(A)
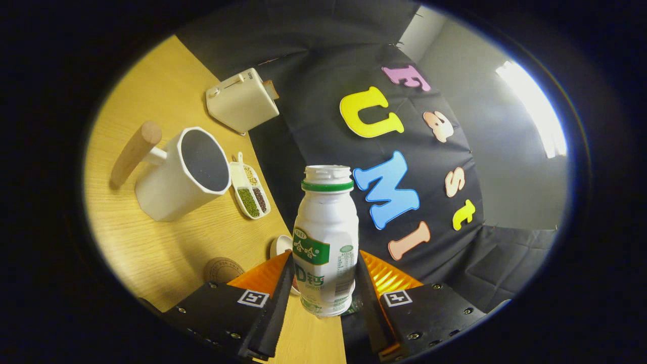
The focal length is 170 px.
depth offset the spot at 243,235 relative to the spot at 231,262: 82 millimetres
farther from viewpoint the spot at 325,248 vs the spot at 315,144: the spot at 315,144
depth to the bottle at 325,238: 102 millimetres
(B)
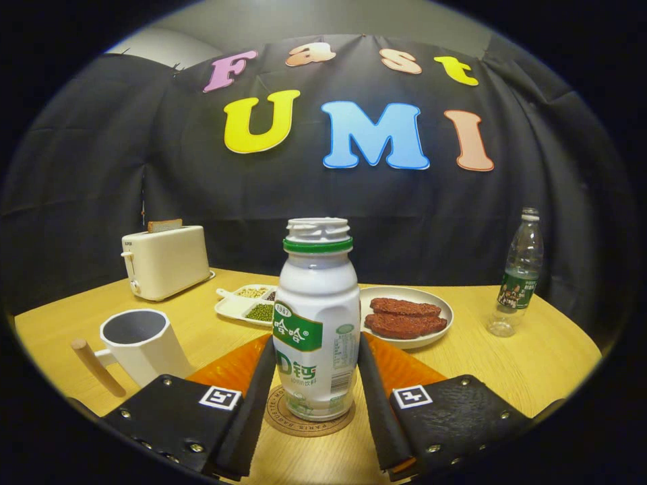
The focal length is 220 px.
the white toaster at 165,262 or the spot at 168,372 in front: the spot at 168,372
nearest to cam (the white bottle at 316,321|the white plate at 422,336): the white bottle
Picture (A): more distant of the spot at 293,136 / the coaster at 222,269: the spot at 293,136
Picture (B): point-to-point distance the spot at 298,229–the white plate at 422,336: 258 millimetres
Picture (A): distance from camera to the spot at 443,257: 795 millimetres
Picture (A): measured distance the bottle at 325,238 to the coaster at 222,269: 190 millimetres
